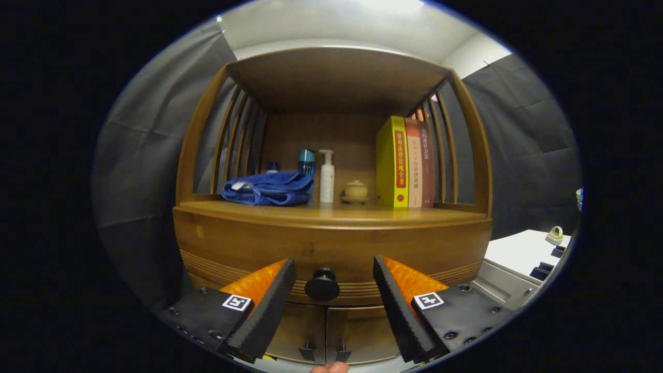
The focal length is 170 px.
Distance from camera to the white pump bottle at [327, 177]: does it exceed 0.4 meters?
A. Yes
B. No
A.
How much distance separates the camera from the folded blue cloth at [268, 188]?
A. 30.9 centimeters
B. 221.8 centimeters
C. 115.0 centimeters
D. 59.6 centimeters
A.
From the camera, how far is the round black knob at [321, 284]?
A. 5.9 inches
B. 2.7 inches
A.
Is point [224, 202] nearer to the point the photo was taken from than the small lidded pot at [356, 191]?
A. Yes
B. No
A.
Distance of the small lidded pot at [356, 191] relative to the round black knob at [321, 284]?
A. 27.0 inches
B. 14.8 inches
B.
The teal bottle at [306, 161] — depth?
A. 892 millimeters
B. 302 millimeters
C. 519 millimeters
C.
